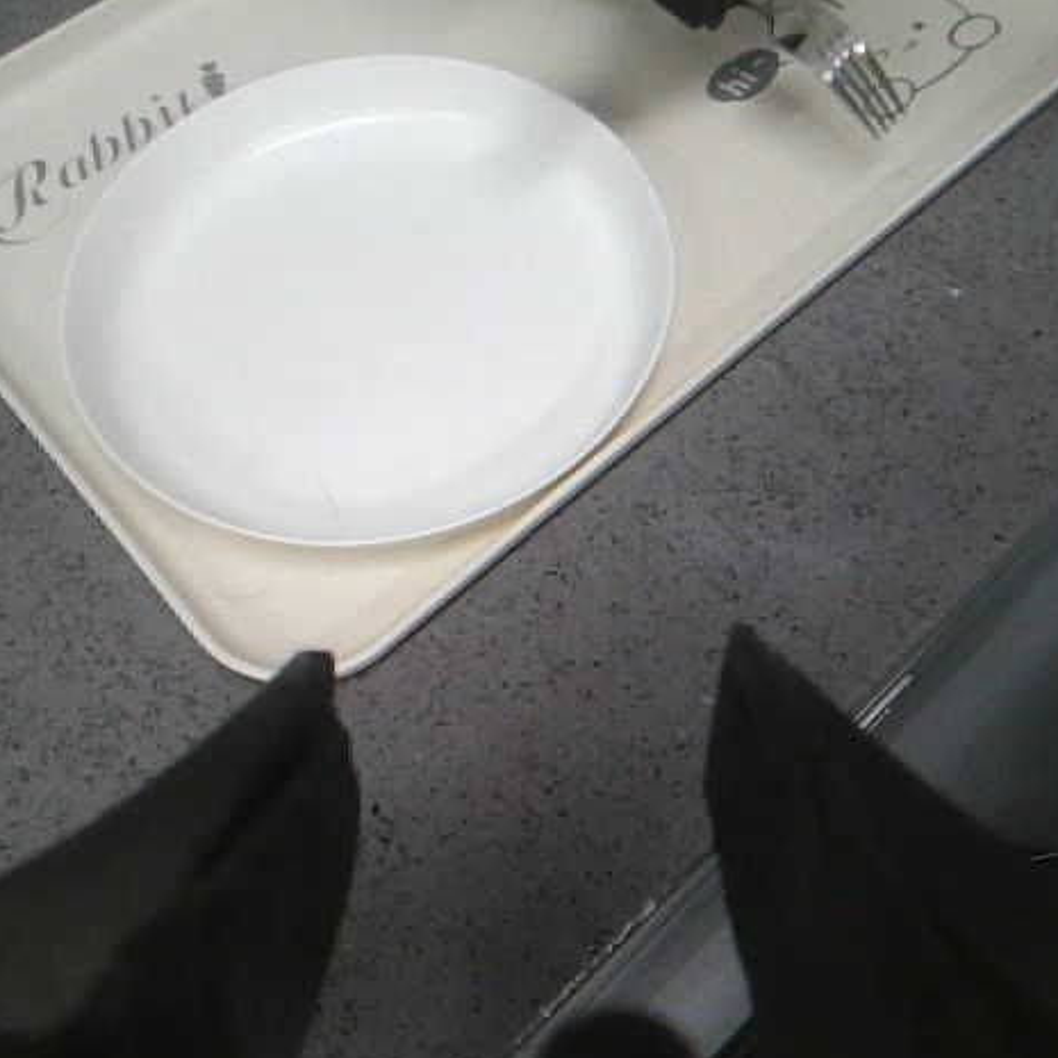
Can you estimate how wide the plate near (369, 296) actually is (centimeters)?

It measures about 18.3 cm.

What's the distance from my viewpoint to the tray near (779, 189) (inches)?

It's 14.5 in away.

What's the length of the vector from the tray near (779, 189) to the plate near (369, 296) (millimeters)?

About 139 mm, straight-line.

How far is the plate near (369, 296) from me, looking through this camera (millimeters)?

353 mm or so.

